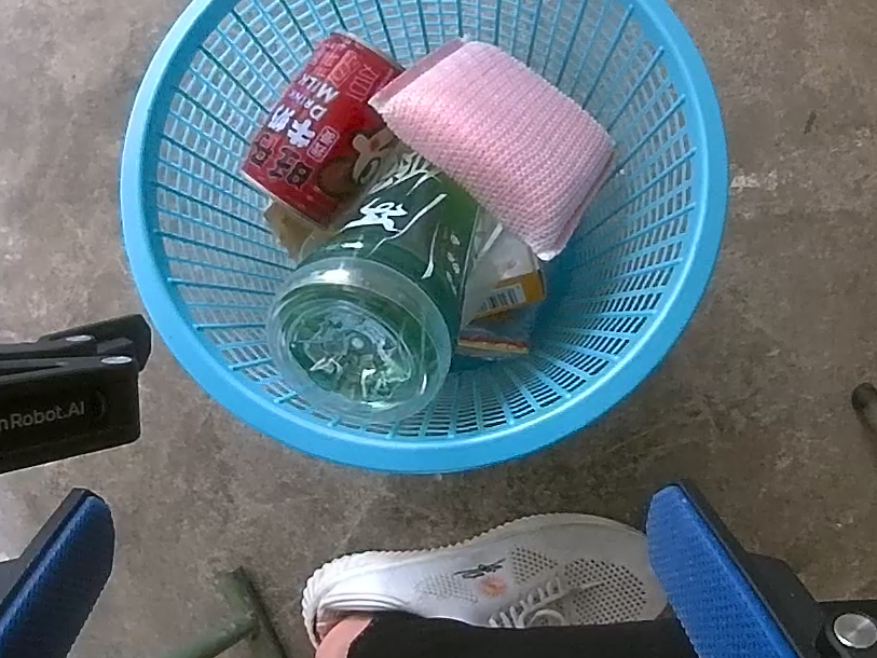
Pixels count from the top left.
- If the white shoe were nudged slightly to the left from the camera's view, would the white shoe and the green plastic bottle at (368, 316) end up further apart or closer together?
a: closer together
b: further apart
- a: closer together
- From the camera's view, which side of the white shoe should you push, right or left, to slide it away from the green plastic bottle at (368, 316)?
a: right
b: left
- b: left
- If objects were handed over in order from the top of the image to the bottom, which of the white shoe or the pink sponge would be handed over first?
a: the pink sponge
b: the white shoe
- a: the pink sponge
- Suppose a leash fixed at the camera lets a toy go as far as the white shoe at most. Could the toy get to the green plastic bottle at (368, 316)?
a: yes
b: no
- a: yes
